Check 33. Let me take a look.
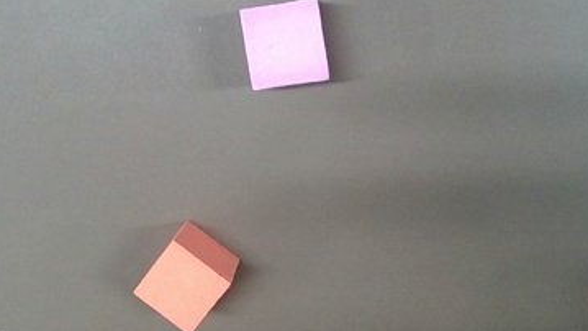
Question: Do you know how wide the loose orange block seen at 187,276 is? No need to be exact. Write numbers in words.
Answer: six centimetres

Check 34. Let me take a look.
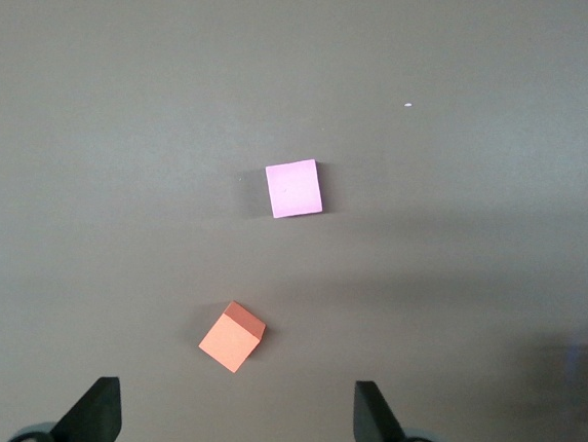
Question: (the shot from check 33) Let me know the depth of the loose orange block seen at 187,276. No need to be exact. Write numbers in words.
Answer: fifty-two centimetres

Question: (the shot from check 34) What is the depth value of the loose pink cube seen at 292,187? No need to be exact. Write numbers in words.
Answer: forty-eight centimetres

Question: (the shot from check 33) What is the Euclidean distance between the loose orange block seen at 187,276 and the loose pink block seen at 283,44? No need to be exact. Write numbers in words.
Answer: twenty centimetres

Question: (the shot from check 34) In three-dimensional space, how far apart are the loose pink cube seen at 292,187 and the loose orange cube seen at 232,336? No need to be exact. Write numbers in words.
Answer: twenty-one centimetres

